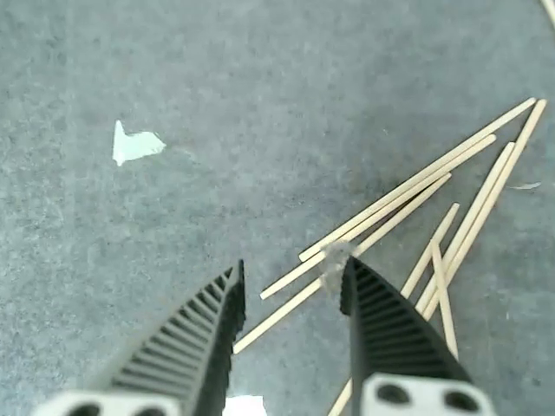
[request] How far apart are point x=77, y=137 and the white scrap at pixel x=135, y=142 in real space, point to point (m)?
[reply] I'd say 0.036 metres.
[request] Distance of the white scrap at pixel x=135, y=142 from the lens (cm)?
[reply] It's about 24.2 centimetres away.
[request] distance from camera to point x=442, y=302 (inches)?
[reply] Estimated at 10.0 inches.
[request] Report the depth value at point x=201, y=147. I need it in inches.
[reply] Its depth is about 9.6 inches.
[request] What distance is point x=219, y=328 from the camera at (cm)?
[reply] 9.7 centimetres.
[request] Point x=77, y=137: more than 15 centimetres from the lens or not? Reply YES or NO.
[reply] YES.
